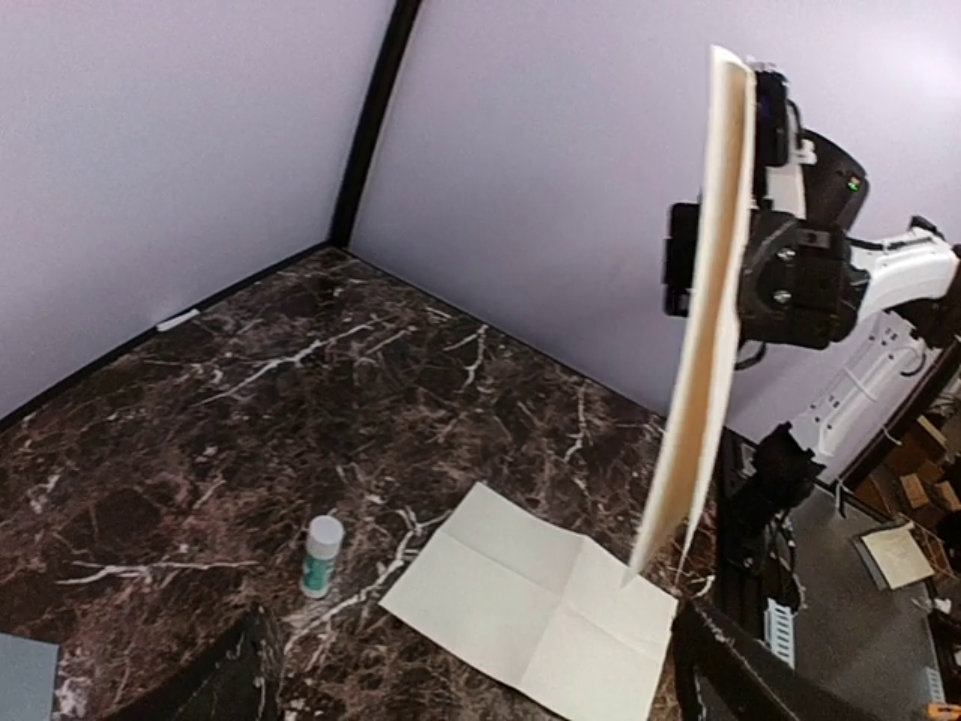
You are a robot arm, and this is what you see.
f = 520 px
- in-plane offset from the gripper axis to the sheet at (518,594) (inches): right 1.6; down 10.9
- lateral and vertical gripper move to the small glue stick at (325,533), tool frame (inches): left 3.9; down 5.9
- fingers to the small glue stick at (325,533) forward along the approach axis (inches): 7.3
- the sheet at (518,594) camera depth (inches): 16.9
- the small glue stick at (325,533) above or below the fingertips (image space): above
